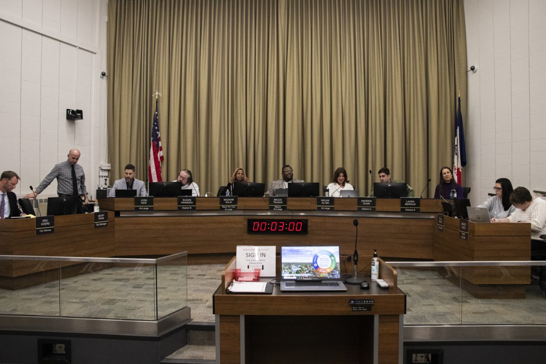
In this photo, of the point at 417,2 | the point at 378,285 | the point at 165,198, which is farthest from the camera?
the point at 417,2

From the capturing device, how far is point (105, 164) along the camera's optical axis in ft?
25.1

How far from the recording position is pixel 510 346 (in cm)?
292

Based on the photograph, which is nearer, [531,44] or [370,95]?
[531,44]

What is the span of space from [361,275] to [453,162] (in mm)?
5174

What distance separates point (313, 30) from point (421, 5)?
2049 millimetres

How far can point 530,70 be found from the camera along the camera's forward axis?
5574 millimetres

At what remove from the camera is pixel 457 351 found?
2902 millimetres

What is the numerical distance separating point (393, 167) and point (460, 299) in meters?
4.76

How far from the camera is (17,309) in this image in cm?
316

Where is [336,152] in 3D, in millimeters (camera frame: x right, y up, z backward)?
(1181, 555, -7469)

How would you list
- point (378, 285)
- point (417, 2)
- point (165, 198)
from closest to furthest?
point (378, 285), point (165, 198), point (417, 2)

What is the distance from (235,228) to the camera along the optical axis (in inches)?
207

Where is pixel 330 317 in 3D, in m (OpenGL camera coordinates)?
(0.42, -1.00, -2.96)

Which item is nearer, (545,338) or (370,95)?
(545,338)

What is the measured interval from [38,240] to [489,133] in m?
6.61

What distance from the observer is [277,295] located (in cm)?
240

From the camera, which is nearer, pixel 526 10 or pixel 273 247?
pixel 273 247

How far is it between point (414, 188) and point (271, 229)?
3463mm

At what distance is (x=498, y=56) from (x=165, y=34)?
5.85m

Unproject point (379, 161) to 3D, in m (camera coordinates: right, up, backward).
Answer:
(1.97, 0.38, -7.39)

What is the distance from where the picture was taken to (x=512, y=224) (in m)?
3.73

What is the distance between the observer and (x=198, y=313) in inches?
136
